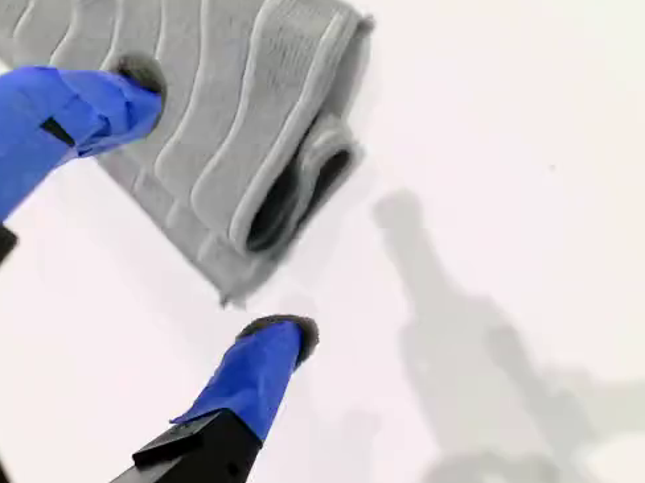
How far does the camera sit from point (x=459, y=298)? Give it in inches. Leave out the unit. 8.1
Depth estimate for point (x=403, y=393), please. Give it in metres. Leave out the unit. 0.224
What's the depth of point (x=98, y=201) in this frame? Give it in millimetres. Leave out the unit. 298
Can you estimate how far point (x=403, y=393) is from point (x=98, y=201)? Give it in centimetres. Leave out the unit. 17.7
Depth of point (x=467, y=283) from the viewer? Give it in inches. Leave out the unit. 8.0
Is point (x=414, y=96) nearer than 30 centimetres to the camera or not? Yes.
